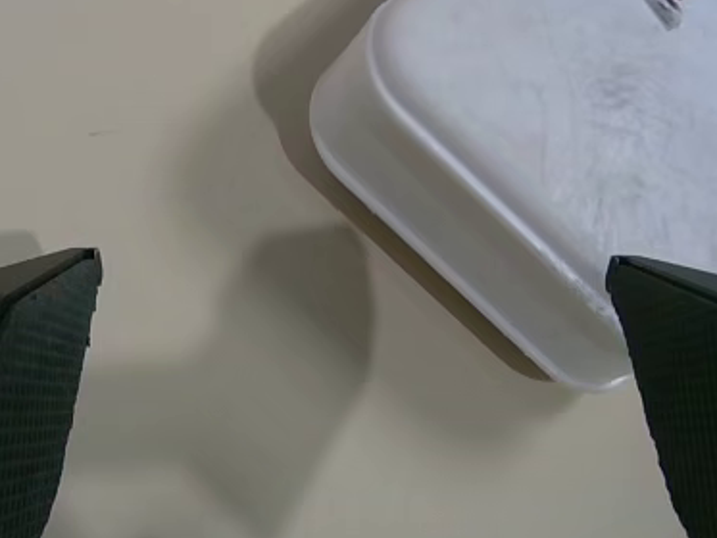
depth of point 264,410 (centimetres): 12.3
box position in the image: 594,87
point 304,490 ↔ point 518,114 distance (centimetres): 7.1
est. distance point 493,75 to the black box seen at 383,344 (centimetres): No black box in view.
